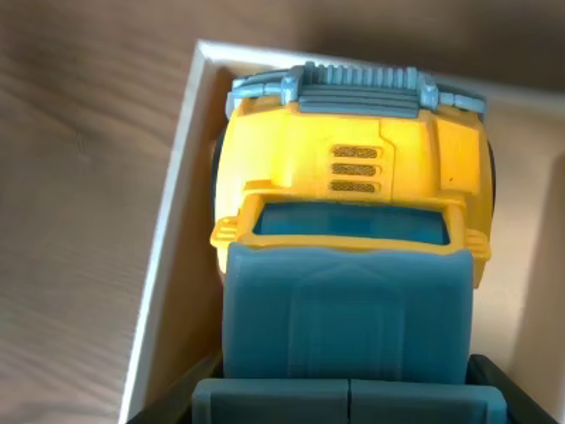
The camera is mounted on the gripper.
- Which is farther out, point (102, 113) or point (336, 346)?
Options: point (336, 346) | point (102, 113)
- point (102, 113)
- Work out which of point (41, 368) and point (267, 224) is closer to the camera.
Options: point (41, 368) | point (267, 224)
- point (267, 224)
- Checking: how far is point (45, 307) from my camera right now?
Options: 0.091 metres | 0.178 metres | 0.046 metres | 0.349 metres
- 0.349 metres
- Does the gap between the lens and point (115, 279) exceed 0.2 metres?
Options: No | Yes
- Yes
